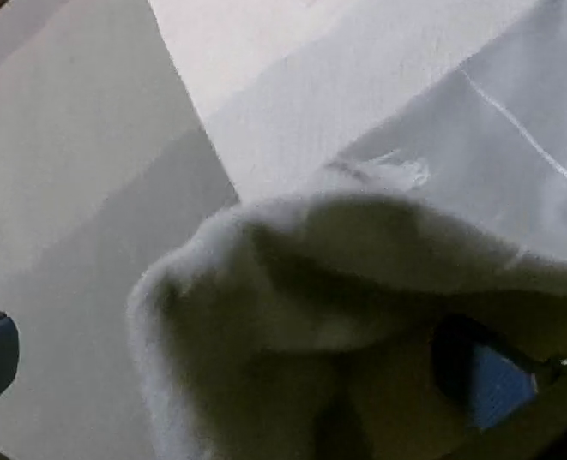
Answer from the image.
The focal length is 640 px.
Does the gap between the lens and the spot at pixel (395, 388) exceed 400 millimetres? Yes or no?
No
For my depth test, please say which of the spot at pixel (162, 227) and the spot at pixel (220, 59) is the farther object.
spot at pixel (220, 59)
distance from the spot at pixel (220, 59) to the spot at pixel (57, 305), in mm? Number only.
140
Work out how much farther the spot at pixel (254, 104) lies from the camera than the spot at pixel (324, 132) does. (in mm) Number only.
36
Please give distance of the spot at pixel (324, 132) from the spot at pixel (395, 388). (in mm) Number only.
104
Judging from the image, how far is the spot at pixel (254, 104) from the spot at pixel (293, 24), in mm? Number only.
50
Camera distance of the spot at pixel (57, 305), in mm? Number only.
262
If I'm looking through this camera, how far away is the spot at pixel (293, 24), in mm? Number only.
281
